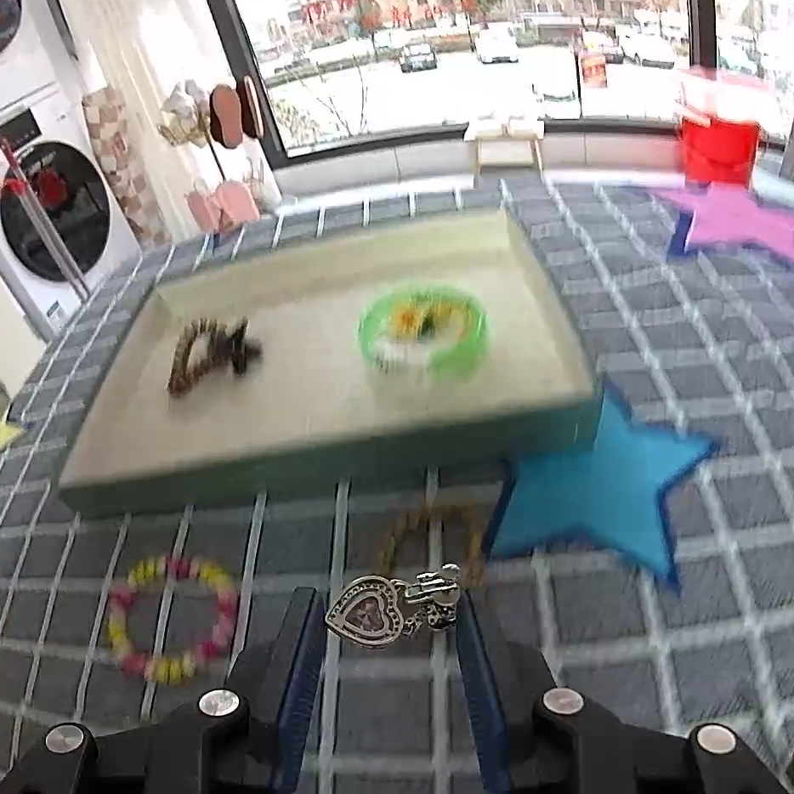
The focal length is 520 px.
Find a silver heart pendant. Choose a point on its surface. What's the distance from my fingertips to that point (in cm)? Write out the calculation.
Where the fingertips would meet: pixel (391, 617), depth ≈ 12.9 cm
Silver heart pendant: pixel (365, 615), depth ≈ 12.9 cm
Ahead = object depth - fingertip depth = 12.9 - 12.9 = 0.0 cm
Right of the fingertips ≈ -0.7 cm
Down from the fingertips ≈ 0.0 cm
Distance = √(ahead² + right² + down²) = √(0.0² + (-0.7)² + 0.0²) = 0.7 cm
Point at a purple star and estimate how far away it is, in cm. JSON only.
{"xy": [720, 212], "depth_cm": 35.0}
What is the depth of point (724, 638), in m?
0.167
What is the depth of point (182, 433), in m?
0.300
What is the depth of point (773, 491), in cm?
19.7
